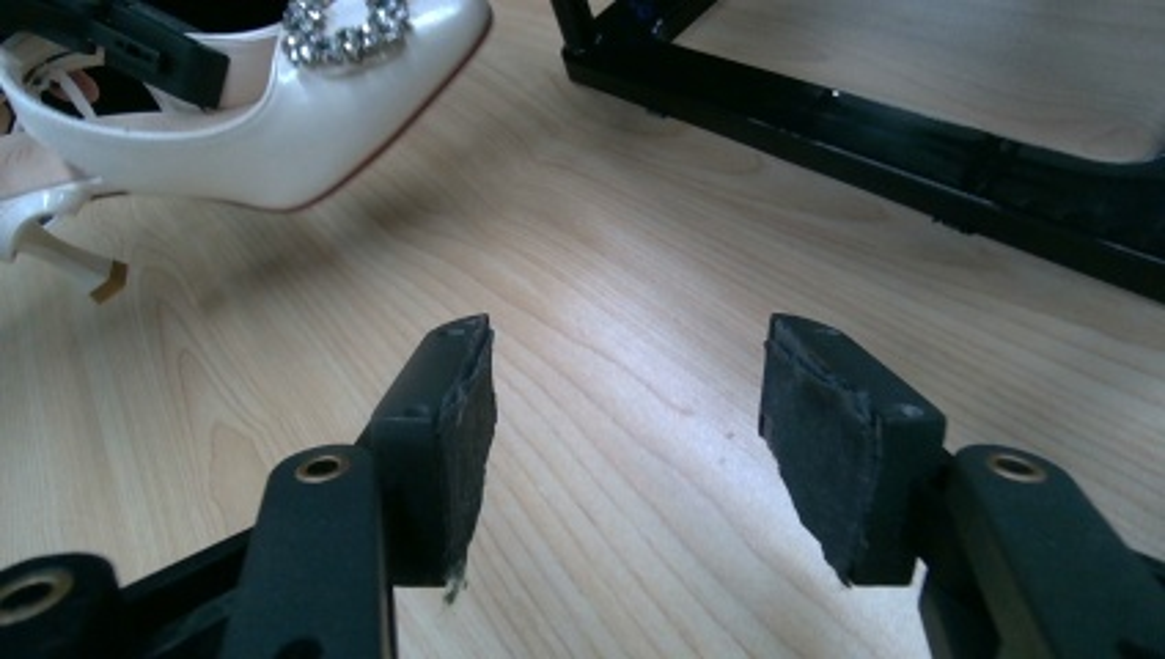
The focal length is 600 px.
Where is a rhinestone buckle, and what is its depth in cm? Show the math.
Location: (317, 48)
Edges: (287, 34), (402, 34)
Size in the image = 402 − 287 = 115 px
Real size ≈ 3.6 cm
Distance = focal length × real size / size in the image = 600 × 3.6 / 115 = 18.8 cm
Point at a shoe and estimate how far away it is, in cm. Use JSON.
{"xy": [322, 97], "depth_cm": 19.4}
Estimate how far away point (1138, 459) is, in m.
0.140
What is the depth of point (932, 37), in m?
0.236
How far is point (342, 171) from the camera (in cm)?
21.3
